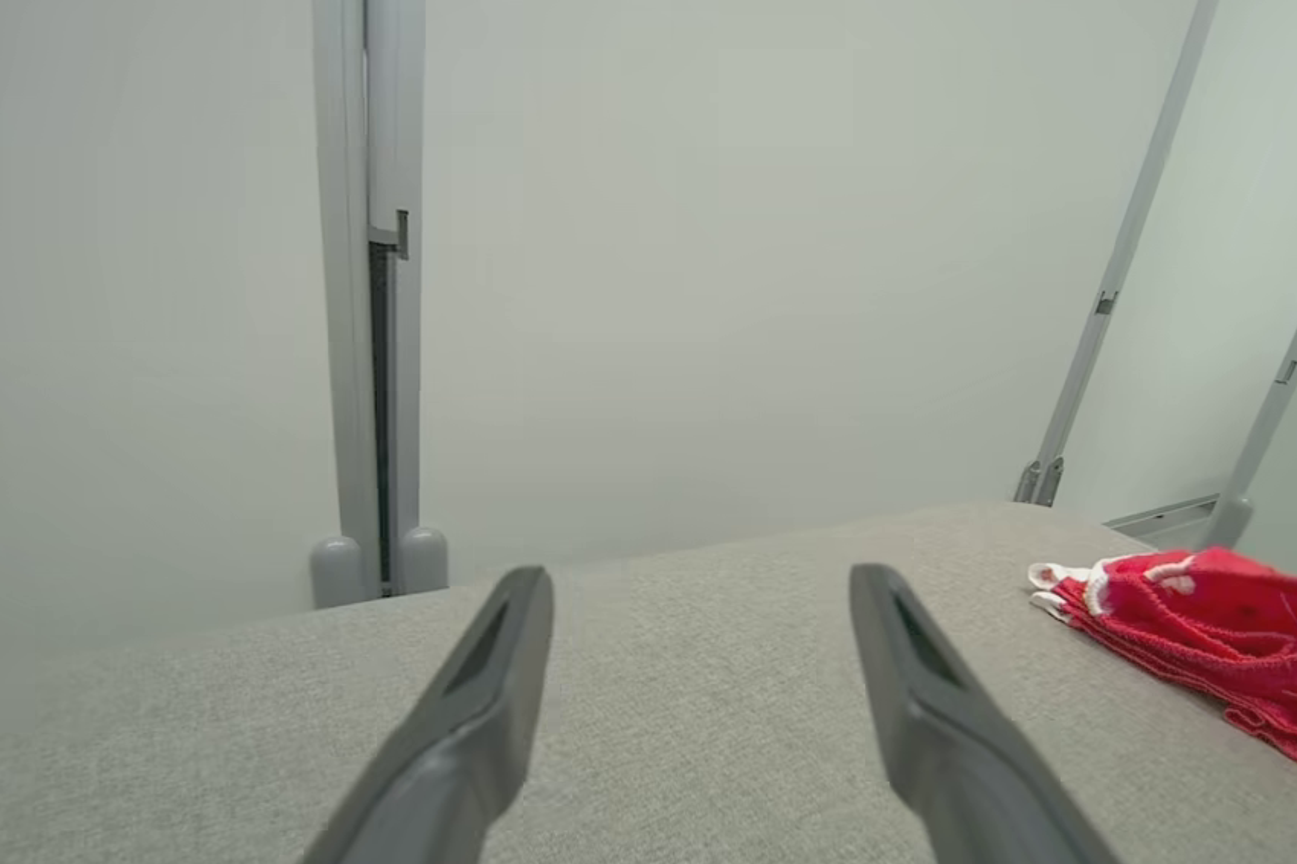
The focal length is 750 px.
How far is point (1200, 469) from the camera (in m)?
1.628
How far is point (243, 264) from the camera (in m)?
0.508
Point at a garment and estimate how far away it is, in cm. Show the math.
Pixel: (1245, 646)
Opposite edges: (1198, 692), (1271, 568)
Size in the image = √((1271 − 1198)² + (692 − 568)²) = 144 px
Real size ≈ 7.0 cm
Distance = focal length × real size ÷ size in the image = 750 × 7.0 ÷ 144 = 36.5 cm
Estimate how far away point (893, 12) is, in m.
0.703
